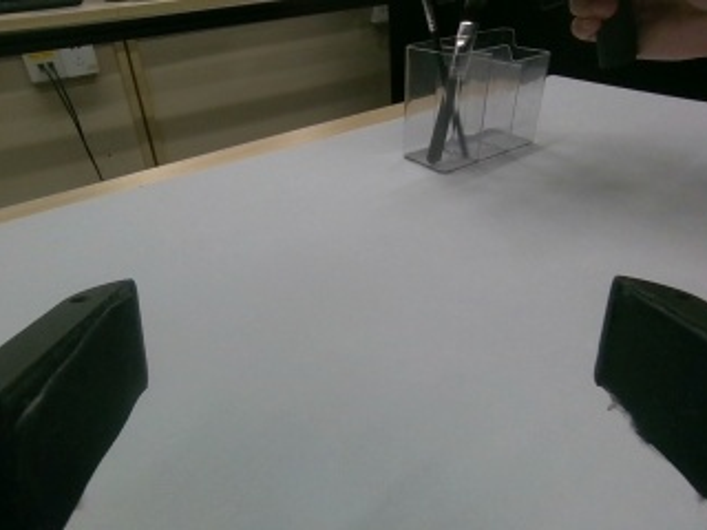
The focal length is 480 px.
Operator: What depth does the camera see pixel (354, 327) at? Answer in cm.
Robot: about 26.5 centimeters
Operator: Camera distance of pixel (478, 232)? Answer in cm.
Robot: about 34.5 centimeters
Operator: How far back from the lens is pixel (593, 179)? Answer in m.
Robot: about 0.413 meters
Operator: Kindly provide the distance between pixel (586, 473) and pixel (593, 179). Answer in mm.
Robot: about 289 millimeters
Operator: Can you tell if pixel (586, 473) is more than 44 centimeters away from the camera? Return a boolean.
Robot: false
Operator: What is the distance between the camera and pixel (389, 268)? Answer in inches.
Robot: about 12.3 inches
